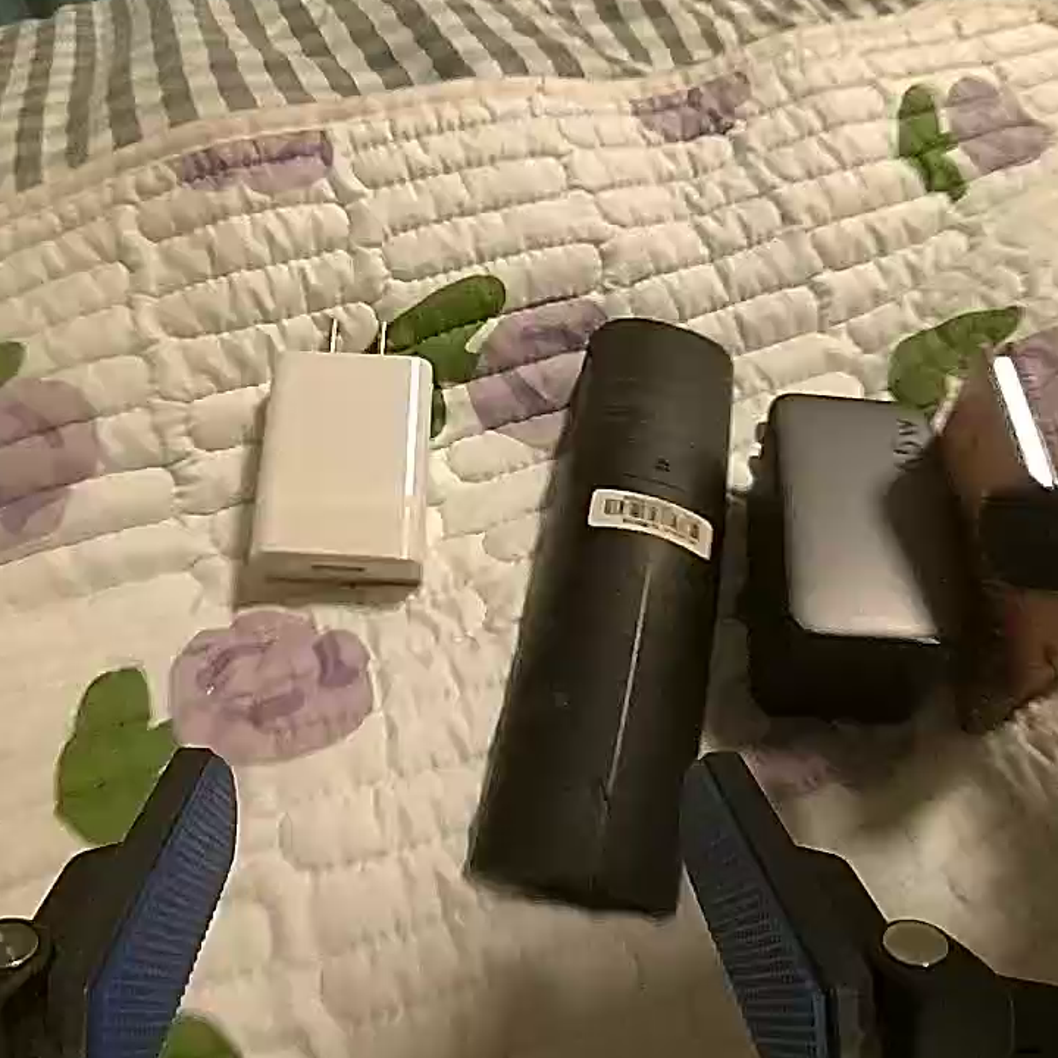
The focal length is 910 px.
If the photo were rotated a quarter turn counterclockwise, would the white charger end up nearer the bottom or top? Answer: bottom
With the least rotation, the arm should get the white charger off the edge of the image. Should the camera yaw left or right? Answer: right
